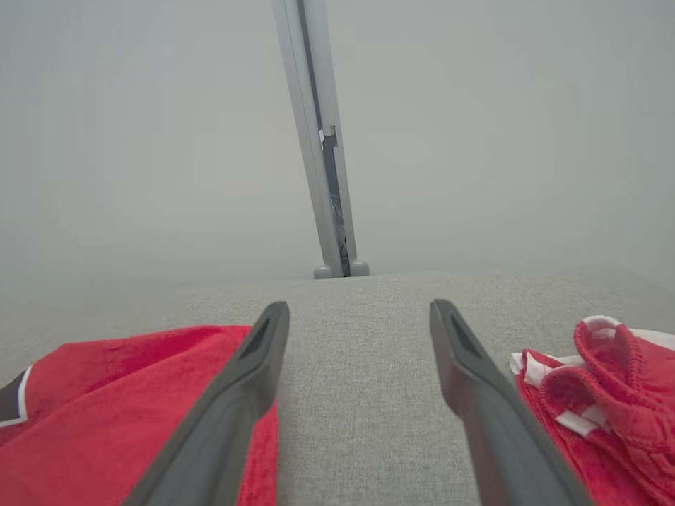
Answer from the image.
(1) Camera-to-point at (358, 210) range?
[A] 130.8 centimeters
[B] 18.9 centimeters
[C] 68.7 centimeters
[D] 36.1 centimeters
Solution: C
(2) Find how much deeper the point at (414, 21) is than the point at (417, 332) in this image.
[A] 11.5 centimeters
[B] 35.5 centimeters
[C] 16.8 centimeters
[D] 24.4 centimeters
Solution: D
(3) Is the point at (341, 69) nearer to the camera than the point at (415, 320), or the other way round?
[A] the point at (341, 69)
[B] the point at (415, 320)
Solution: B
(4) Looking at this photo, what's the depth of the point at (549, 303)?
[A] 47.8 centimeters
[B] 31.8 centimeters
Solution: B
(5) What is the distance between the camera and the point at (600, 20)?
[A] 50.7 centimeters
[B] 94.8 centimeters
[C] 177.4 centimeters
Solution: A
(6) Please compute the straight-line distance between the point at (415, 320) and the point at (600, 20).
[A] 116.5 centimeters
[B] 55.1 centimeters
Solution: B
